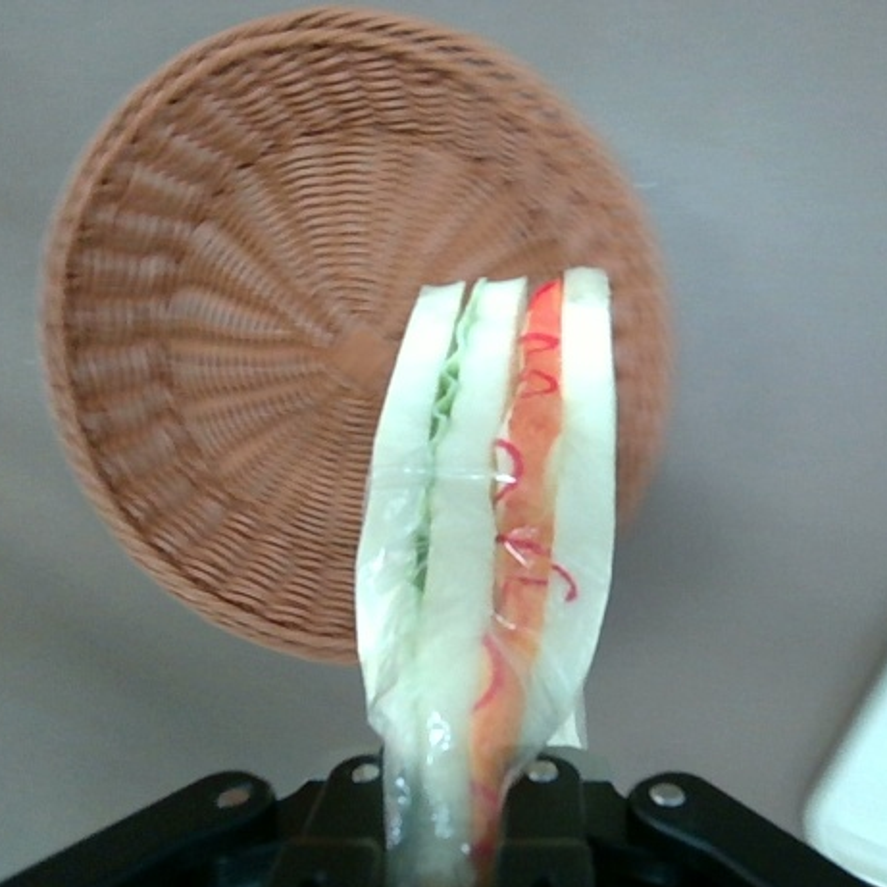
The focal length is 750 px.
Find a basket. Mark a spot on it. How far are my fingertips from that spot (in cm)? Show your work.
Where the fingertips would meet: pixel (477, 710), depth: about 16.3 cm
Basket: pixel (324, 162), depth: about 35.9 cm
Forward = object depth - fingertip depth = 35.9 - 16.3 = 19.6 cm
Right of the fingertips: about -8.8 cm
Down from the fingertips: about -20.2 cm
Distance = sqrt(forward^2 + right^2 + down^2) = sqrt(19.6^2 + (-8.8)^2 + (-20.2)^2) = 29.5 cm
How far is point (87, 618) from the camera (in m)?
0.433
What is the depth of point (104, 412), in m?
0.365
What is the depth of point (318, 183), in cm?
36.1
